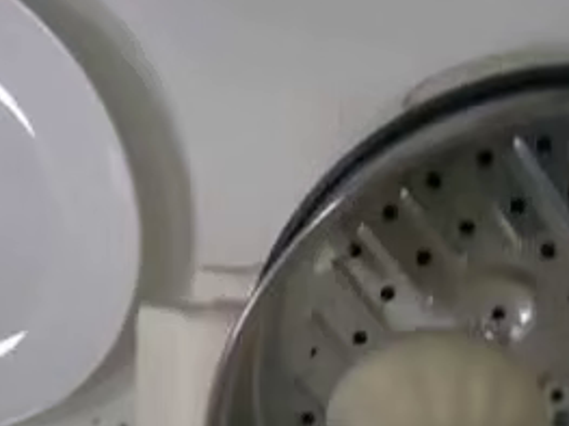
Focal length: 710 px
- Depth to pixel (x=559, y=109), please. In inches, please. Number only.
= 9.3
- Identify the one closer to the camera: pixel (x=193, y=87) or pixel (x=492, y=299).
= pixel (x=492, y=299)
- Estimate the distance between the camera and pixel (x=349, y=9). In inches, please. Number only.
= 16.6
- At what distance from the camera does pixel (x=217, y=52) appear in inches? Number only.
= 17.3
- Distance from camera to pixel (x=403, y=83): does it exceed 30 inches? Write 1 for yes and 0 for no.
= 0
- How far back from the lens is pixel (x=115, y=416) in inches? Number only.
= 20.4
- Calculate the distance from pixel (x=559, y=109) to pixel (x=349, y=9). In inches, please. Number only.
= 8.2
